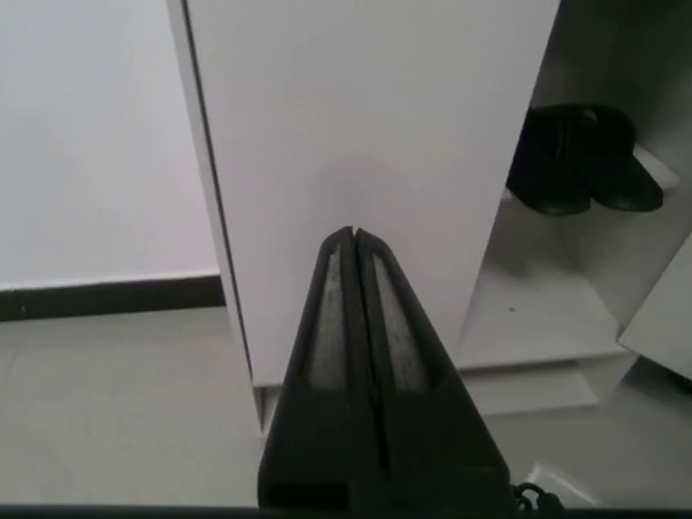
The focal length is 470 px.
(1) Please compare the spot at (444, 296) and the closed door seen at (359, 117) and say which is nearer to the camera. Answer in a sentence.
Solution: The closed door seen at (359, 117) is nearer the lens.
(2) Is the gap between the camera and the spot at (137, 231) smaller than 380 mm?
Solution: no
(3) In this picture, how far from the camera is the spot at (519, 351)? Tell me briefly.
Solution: 585 mm from the camera.
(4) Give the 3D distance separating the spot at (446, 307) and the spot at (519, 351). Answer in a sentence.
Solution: It's about 162 mm.
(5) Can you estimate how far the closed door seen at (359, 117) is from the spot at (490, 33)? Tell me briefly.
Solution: approx 96 mm
